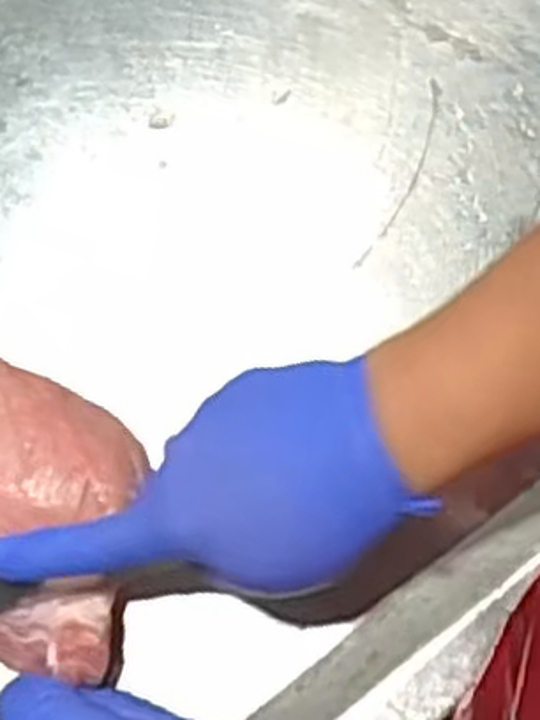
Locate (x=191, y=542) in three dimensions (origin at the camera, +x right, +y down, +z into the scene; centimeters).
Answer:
(-3.1, 6.8, 44.7)

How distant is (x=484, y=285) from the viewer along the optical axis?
0.409 meters

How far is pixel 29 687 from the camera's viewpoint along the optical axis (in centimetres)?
48.8

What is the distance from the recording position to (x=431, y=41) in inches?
23.67

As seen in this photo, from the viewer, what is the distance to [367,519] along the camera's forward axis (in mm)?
427

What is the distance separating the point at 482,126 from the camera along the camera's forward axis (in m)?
0.590

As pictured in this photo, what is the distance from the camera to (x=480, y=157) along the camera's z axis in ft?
1.918

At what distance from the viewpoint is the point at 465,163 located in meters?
0.584

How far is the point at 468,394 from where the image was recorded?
0.399m

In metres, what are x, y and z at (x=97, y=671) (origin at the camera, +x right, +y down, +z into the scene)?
(-0.075, 0.132, 0.514)

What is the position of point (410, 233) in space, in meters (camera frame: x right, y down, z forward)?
(0.074, -0.067, 0.580)

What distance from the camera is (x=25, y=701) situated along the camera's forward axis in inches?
18.95
